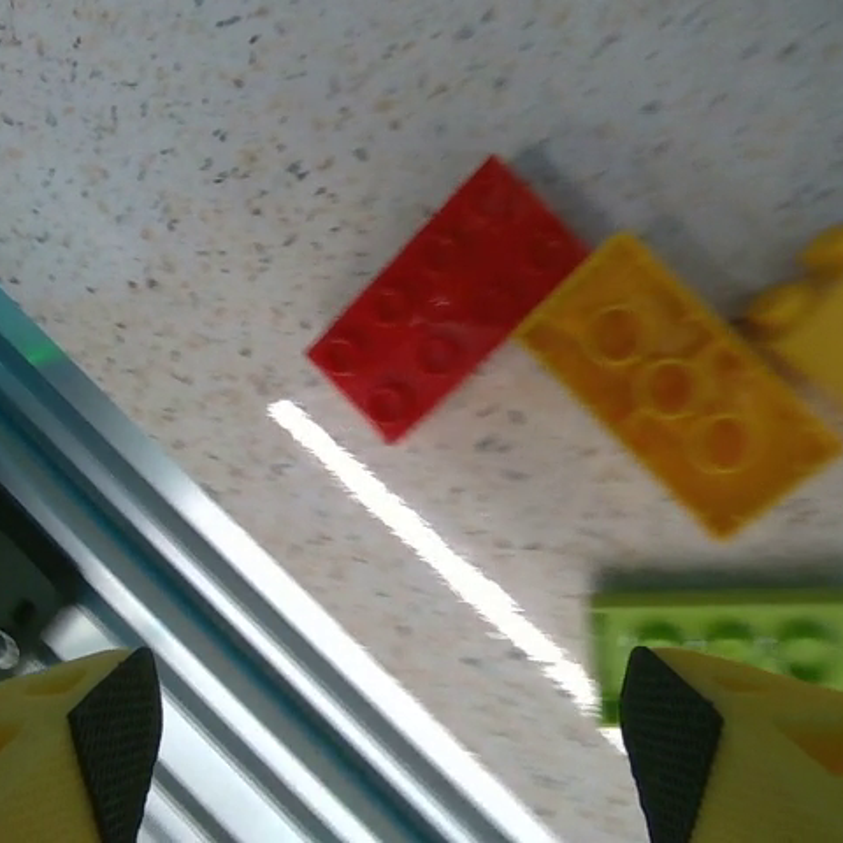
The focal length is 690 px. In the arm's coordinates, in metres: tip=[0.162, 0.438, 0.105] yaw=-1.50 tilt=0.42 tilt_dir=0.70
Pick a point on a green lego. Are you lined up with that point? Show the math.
Green lego: at (821, 636)
Going straight down, the gripper lands at: (476, 516)
Error right in the image ≈ 0.080 m
Error up in the image ≈ -0.022 m
Image right, in the arm's axes = (cos(yaw), sin(yaw)) = (cos(-1.50), sin(-1.50)) = (0.071, -0.997)
Image up, in the arm's axes = (-sin(yaw), cos(yaw)) = (0.997, 0.071)
Move = error right * image right + error up * image up = 0.080 * (0.071, -0.997) + (-0.022) * (0.997, 0.071) = (-0.016, -0.081) m
Target = tip + move = (0.162, 0.438) + (-0.016, -0.081) = (0.146, 0.357) m
Length of the move = sqrt((-0.016)^2 + (-0.081)^2) = 0.083 m
Lined up (within 0.02 m)? 0.083 >= 0.02, so no
